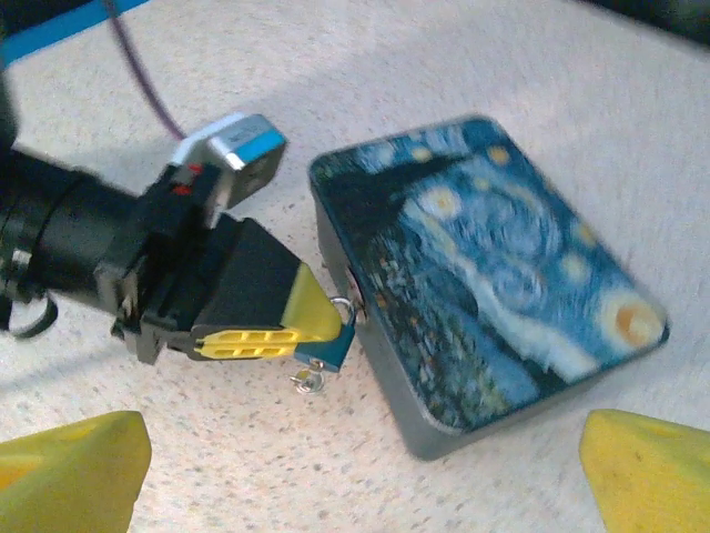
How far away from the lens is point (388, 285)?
0.209 meters

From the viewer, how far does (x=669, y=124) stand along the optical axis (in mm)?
373

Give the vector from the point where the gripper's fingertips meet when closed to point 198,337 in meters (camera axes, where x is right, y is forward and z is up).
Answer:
(-0.071, 0.097, 0.006)

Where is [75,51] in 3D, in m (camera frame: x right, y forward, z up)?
(-0.321, 0.491, 0.251)

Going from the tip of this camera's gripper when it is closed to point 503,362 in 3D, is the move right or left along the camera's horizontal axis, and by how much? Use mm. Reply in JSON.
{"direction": "right", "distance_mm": 66}

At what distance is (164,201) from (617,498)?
171mm

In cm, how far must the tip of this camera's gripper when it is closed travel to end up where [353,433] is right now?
17.7

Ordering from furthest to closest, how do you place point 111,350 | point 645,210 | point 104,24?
point 104,24 → point 645,210 → point 111,350

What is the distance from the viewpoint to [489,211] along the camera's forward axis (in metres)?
0.243

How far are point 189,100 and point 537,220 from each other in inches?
14.15

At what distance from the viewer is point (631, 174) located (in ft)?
1.140

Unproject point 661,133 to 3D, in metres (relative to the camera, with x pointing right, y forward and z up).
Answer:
(0.262, 0.369, 0.118)

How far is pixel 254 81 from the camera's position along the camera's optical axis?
1.444 ft

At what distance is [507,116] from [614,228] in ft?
0.460

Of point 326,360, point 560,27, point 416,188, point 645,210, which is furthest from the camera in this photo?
point 560,27

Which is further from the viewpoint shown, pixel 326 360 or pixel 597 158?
pixel 597 158

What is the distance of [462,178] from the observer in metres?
0.256

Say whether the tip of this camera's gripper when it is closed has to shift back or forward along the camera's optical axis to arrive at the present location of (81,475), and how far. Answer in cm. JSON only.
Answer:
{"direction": "back", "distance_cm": 1.9}

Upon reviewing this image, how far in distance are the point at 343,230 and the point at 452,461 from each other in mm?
145

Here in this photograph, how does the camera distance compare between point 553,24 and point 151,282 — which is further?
point 553,24

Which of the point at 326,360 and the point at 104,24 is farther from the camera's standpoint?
the point at 104,24

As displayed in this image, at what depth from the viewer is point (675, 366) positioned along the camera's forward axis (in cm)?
26.6

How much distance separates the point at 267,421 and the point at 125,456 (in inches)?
7.35

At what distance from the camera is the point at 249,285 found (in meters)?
0.194

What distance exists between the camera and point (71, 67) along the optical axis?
47.6 centimetres

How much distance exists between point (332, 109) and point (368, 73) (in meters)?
0.063

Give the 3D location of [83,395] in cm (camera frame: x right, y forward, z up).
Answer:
(-17.8, 28.0, -8.1)
